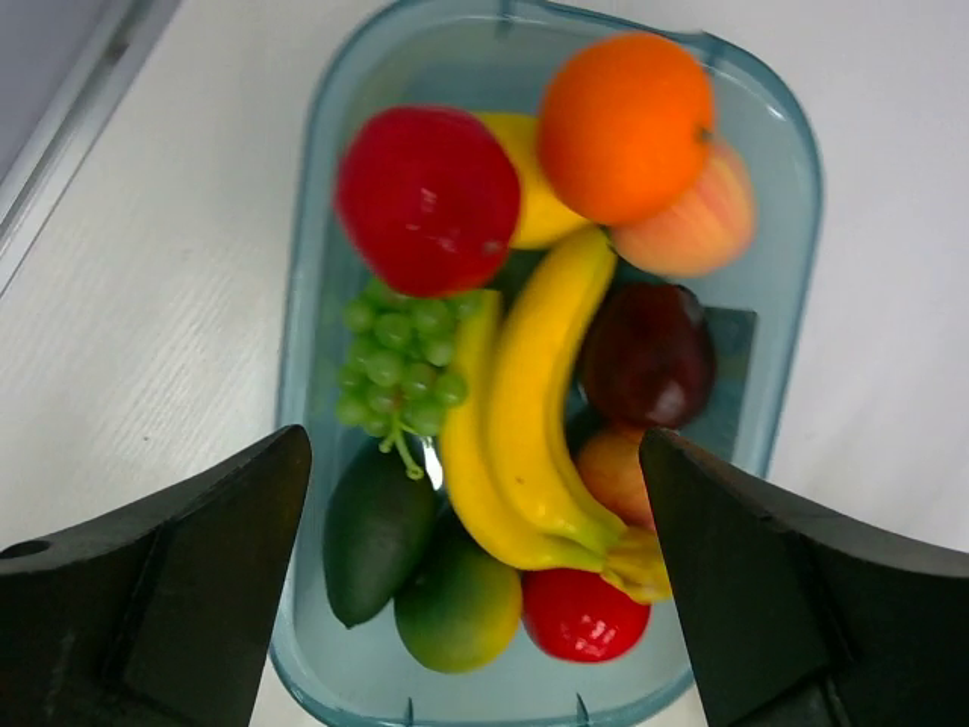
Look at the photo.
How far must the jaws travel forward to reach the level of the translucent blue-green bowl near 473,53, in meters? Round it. About 0.21 meters along the axis.
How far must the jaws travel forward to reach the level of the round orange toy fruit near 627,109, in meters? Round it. About 0.14 meters along the axis.
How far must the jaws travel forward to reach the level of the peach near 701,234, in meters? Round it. About 0.16 meters along the axis.
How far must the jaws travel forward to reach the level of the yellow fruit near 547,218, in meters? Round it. About 0.17 meters along the axis.
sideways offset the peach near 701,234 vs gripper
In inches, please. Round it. Maybe 4 inches right.
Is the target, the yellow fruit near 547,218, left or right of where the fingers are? Easy: right.
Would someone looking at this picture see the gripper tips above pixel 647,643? Yes.
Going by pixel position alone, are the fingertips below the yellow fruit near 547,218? Yes.
